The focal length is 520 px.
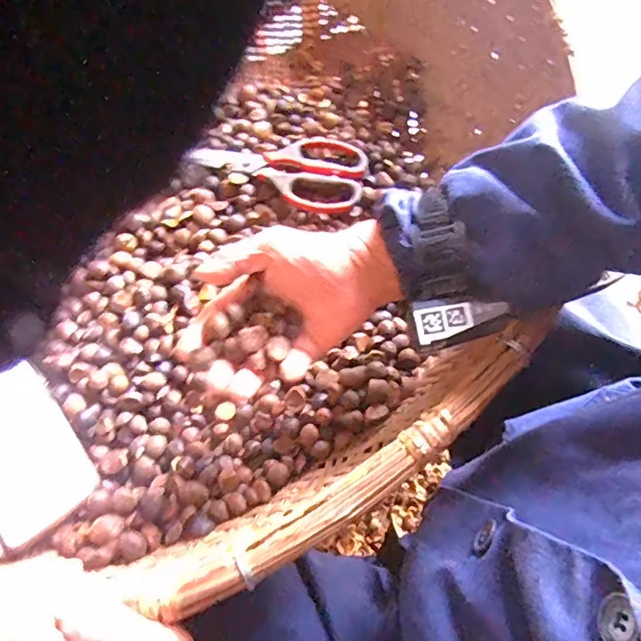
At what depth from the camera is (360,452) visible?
0.399m

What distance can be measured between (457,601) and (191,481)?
231 mm

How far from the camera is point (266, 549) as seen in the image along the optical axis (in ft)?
1.009

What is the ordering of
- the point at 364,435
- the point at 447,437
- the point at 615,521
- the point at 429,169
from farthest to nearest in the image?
the point at 429,169 → the point at 364,435 → the point at 447,437 → the point at 615,521

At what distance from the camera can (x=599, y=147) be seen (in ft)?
1.002

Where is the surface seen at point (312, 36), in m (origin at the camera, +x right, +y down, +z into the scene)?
(-0.011, -0.368, 0.667)

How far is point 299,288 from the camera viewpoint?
368 millimetres

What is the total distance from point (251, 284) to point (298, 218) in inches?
7.46

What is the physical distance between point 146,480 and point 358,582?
205mm

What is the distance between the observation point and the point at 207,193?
0.554 meters

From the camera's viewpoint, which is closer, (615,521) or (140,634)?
(615,521)

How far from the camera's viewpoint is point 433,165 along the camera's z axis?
57.8cm

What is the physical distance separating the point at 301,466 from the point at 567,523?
217 millimetres

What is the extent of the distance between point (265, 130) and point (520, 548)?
0.499 metres

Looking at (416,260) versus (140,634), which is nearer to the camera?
(140,634)

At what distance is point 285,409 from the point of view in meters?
0.446

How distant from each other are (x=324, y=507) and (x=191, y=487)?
0.147 meters

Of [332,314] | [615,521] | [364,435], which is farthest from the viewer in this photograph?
[364,435]

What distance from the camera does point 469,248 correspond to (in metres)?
0.337

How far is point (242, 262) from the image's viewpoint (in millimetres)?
362

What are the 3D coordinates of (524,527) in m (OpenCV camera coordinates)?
(0.095, 0.097, 0.240)

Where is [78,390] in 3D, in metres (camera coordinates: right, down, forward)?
(-0.213, 0.061, 0.453)
